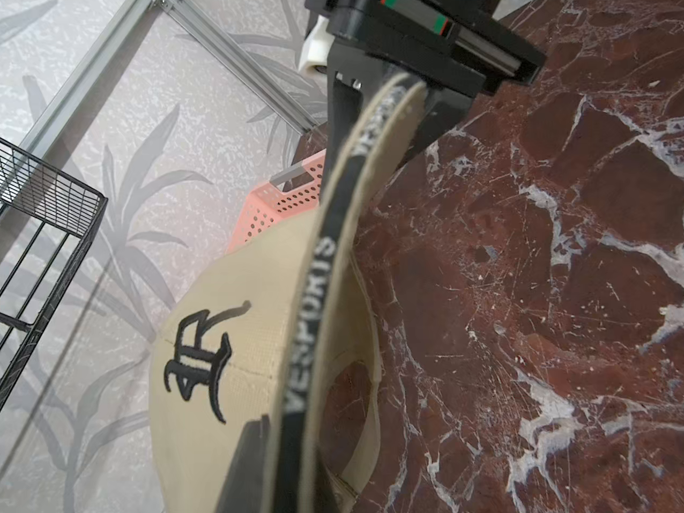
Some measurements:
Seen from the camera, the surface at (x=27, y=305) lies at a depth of 41.1 centimetres.
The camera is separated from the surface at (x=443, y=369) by 34.7 centimetres.
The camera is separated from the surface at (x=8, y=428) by 39.4 centimetres.
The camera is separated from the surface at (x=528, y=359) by 31.0 centimetres.
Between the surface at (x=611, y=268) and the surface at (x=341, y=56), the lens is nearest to the surface at (x=341, y=56).
